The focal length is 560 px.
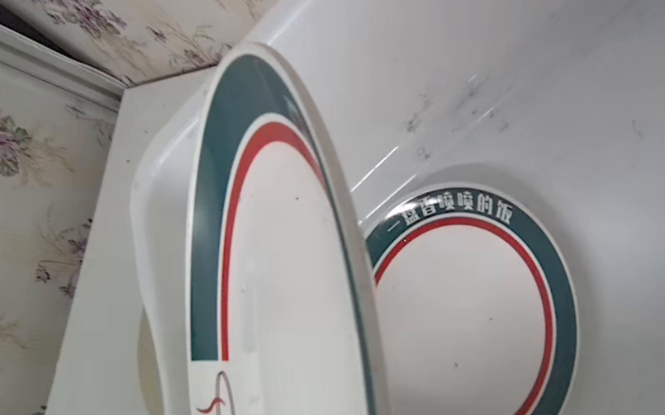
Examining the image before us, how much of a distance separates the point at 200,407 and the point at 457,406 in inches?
7.62

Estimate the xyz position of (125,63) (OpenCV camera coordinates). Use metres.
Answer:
(-0.268, -0.180, 0.758)

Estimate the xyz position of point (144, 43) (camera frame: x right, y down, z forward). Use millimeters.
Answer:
(-226, -190, 700)

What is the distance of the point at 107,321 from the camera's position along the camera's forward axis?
26.06 inches

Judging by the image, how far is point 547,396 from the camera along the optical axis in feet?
0.99

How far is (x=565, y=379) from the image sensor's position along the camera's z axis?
29.7 cm

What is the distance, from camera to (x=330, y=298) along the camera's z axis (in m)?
0.14

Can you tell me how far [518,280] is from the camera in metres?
0.33

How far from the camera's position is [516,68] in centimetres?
38.2

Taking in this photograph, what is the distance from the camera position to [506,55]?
38.5cm

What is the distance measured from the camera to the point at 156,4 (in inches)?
24.43

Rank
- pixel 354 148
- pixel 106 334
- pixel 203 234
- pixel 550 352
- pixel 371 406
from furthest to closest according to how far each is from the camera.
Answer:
1. pixel 106 334
2. pixel 354 148
3. pixel 550 352
4. pixel 203 234
5. pixel 371 406

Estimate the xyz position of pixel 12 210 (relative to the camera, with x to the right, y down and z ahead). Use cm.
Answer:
(-39.6, 0.3, 73.8)

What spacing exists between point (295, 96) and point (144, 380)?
0.53 metres

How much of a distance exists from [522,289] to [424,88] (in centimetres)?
15.4

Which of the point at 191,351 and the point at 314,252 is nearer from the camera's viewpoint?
the point at 314,252

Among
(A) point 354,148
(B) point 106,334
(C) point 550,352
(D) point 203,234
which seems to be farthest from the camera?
(B) point 106,334

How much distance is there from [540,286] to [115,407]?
0.47 meters

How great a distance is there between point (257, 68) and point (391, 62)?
24.5 centimetres

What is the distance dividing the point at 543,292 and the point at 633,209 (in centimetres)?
7.0

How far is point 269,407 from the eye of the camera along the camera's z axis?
167 millimetres

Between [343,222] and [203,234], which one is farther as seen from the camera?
[203,234]

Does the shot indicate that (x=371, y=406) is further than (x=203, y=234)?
No
